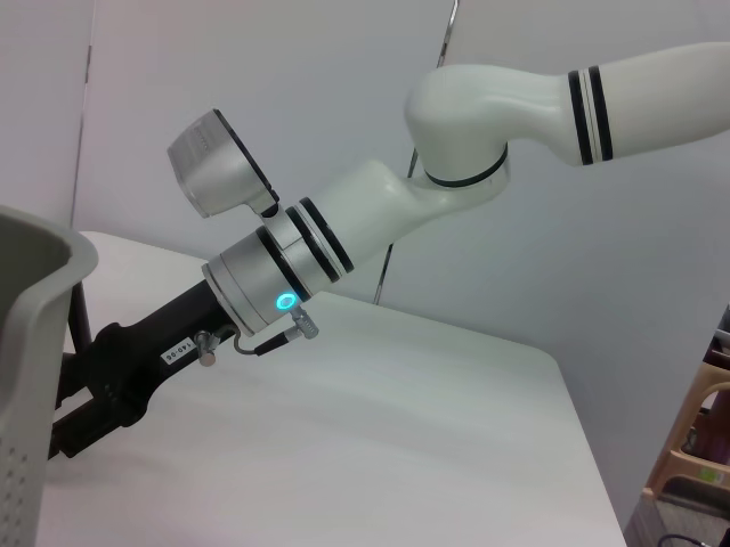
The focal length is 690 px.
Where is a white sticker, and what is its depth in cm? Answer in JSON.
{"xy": [186, 347], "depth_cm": 42.1}
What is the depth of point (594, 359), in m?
0.825
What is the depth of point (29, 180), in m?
0.747
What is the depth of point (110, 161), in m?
0.815
